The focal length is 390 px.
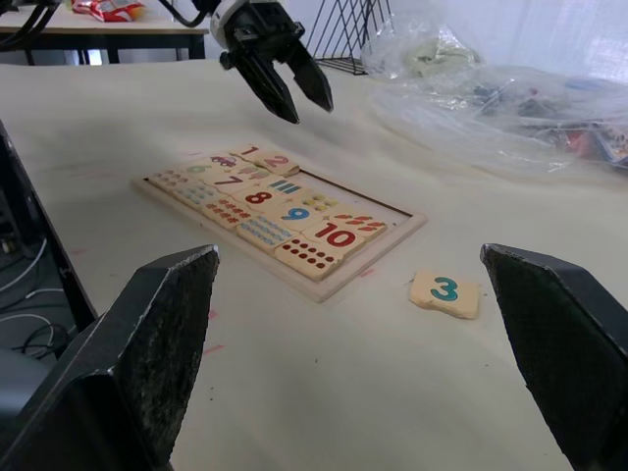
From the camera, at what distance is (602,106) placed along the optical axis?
447 millimetres

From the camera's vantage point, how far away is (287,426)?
14.6cm

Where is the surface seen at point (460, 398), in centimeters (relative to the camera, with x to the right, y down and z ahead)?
(6.2, 6.9, 16.1)

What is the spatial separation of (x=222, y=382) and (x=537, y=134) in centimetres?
46.4

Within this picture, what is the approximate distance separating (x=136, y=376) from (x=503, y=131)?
0.502 metres

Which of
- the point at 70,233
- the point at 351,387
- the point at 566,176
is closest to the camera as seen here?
the point at 351,387

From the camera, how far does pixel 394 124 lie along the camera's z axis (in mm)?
476

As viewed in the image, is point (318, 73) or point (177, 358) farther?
point (318, 73)

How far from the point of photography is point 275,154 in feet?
1.205

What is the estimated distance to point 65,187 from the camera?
11.70 inches

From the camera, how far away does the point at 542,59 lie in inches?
28.63

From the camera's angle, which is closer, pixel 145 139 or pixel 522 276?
pixel 522 276

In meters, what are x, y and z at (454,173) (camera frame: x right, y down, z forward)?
(0.136, -0.060, 0.371)

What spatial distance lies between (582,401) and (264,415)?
0.375ft

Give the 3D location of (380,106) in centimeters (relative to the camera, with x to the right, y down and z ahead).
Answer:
(9.1, -17.9, 53.2)

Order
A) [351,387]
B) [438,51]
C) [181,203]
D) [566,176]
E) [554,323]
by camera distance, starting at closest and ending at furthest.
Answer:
[554,323], [351,387], [181,203], [566,176], [438,51]

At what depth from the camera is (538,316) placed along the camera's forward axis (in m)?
0.078

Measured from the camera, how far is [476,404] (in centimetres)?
15.9

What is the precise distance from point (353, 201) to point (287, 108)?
123 mm

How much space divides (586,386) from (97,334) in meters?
0.082

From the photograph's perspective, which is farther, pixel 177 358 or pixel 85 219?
pixel 85 219

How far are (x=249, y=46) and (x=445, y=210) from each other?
230 mm

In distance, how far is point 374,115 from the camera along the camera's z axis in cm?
51.4
